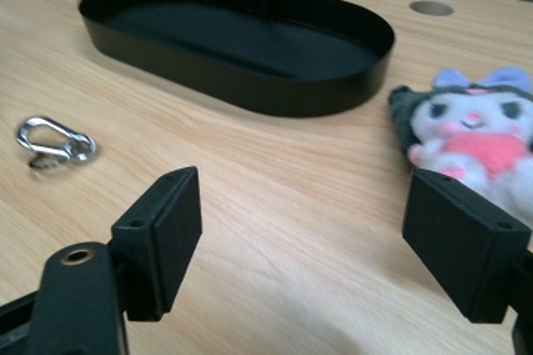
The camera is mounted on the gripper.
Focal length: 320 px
<question>How long is the metal carabiner clip located at [77, 151] please?
1: 77 millimetres
2: 43 millimetres
3: 24 millimetres</question>
<answer>2</answer>
